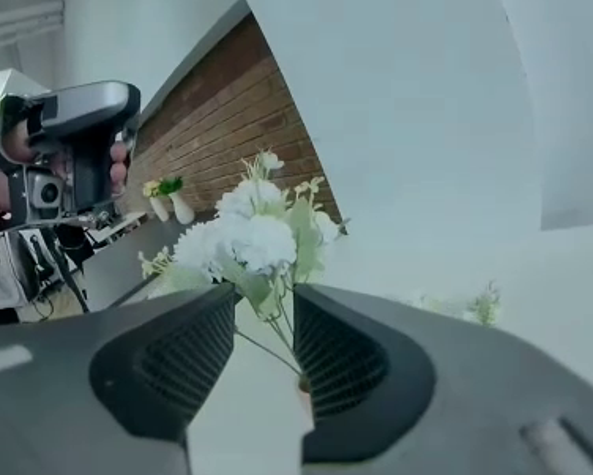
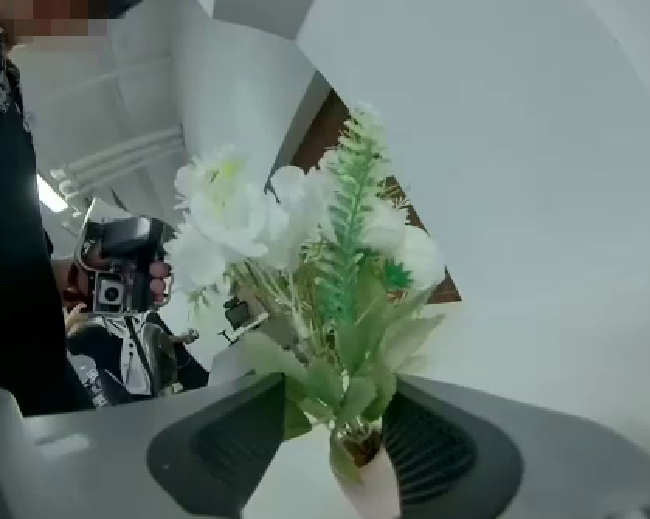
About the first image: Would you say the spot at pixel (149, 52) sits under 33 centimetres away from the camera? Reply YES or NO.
NO
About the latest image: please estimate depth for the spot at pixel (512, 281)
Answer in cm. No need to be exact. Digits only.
36
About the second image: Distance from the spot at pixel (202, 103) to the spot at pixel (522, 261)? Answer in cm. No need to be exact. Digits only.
174
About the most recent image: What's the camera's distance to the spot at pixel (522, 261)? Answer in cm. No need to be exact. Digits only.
33
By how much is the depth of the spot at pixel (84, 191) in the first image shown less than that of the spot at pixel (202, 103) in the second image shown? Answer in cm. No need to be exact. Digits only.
105
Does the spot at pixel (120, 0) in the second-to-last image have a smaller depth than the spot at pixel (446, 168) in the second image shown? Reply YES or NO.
NO
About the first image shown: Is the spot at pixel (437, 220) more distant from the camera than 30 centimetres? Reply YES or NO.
YES
